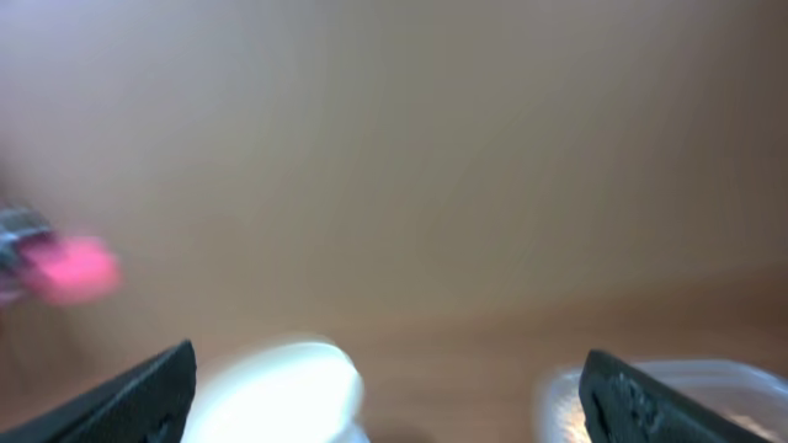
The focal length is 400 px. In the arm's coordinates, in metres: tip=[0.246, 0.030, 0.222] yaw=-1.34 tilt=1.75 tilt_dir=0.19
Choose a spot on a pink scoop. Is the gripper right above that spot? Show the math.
Pink scoop: at (72, 276)
Going straight down, the gripper lands: below the picture
Error right in the picture ~ -0.297 m
Error up in the picture ~ 0.249 m
Picture right, in the arm's axes = (cos(yaw), sin(yaw)) = (cos(-1.34), sin(-1.34)) = (0.229, -0.973)
Picture up, in the arm's axes = (-sin(yaw), cos(yaw)) = (0.973, 0.229)
Move = error right * picture right + error up * picture up = -0.297 * (0.229, -0.973) + 0.249 * (0.973, 0.229) = (0.174, 0.346) m
New position = tip + move = (0.246, 0.030) + (0.174, 0.346) = (0.420, 0.376) m
Length of the move = sqrt(0.174**2 + 0.346**2) = 0.387 m
Lined up (within 0.02 m)? 0.387 >= 0.02, so no
